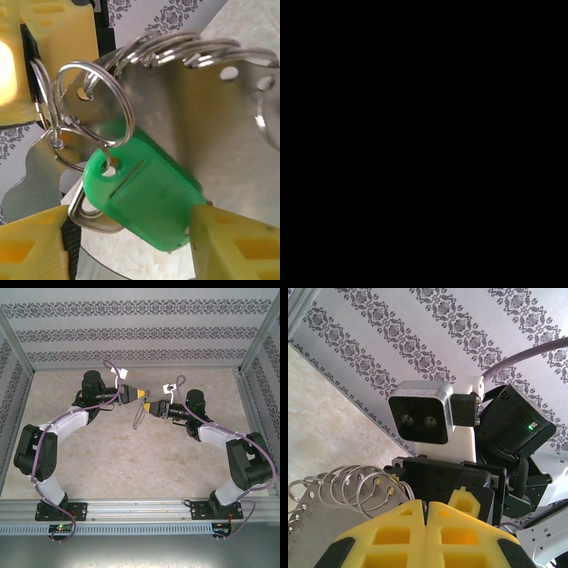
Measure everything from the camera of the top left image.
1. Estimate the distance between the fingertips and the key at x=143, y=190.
0.015 m
